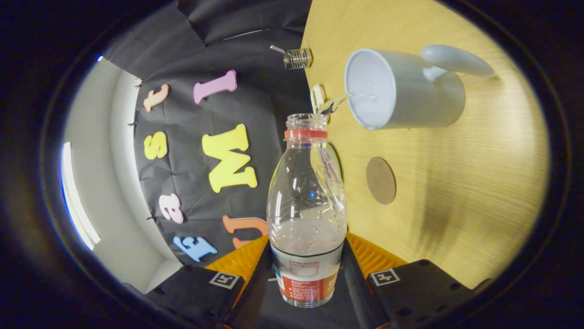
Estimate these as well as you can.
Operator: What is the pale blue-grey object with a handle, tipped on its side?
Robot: A mug
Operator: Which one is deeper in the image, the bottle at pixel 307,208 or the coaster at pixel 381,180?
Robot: the coaster
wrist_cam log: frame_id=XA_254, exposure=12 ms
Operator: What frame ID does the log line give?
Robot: The log line gives the frame ID as XA_254.
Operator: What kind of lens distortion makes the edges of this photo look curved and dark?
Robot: Fisheye (wide-angle) distortion
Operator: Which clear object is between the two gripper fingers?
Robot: A plastic bottle
